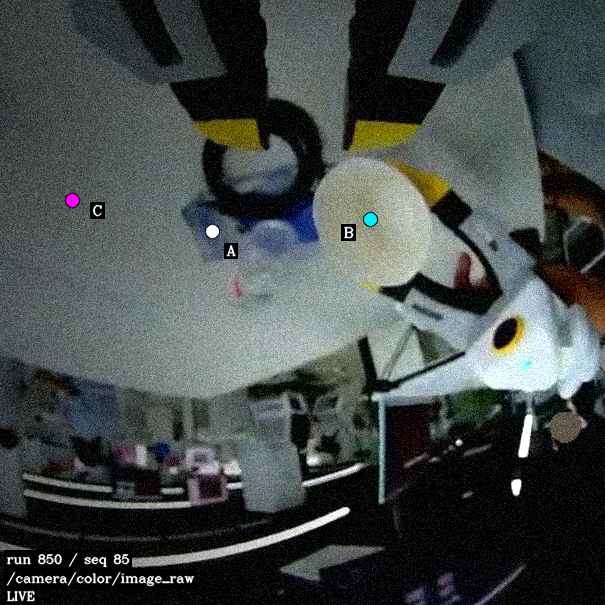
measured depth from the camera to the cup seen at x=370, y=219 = 184mm
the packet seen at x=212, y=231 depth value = 284mm
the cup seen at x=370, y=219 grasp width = 83mm
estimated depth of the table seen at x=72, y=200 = 222mm
